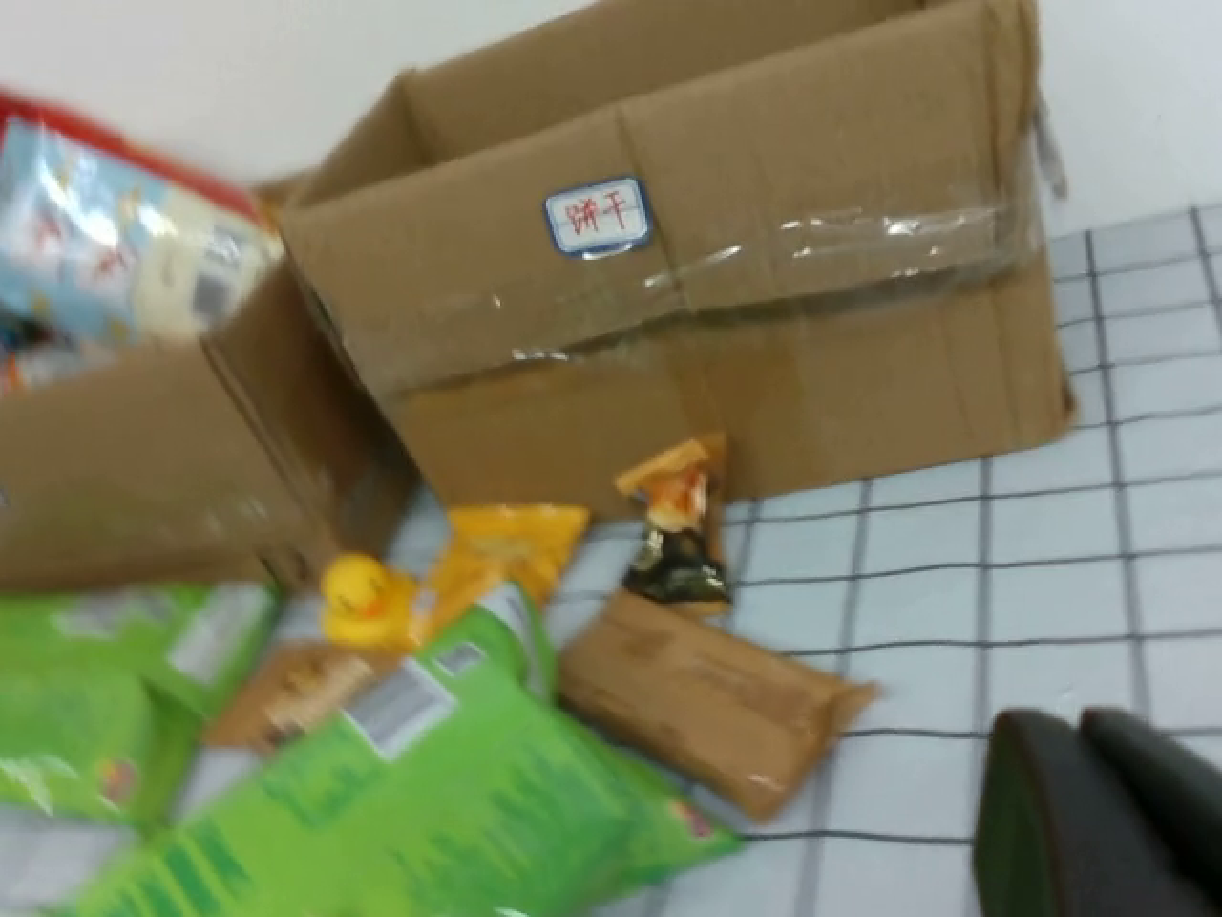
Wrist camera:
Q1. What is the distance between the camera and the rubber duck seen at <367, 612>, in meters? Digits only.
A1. 0.501

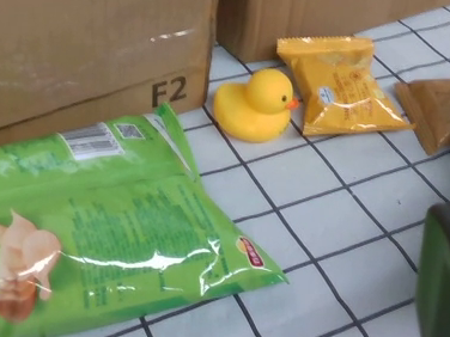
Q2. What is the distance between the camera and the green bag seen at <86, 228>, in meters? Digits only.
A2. 0.328

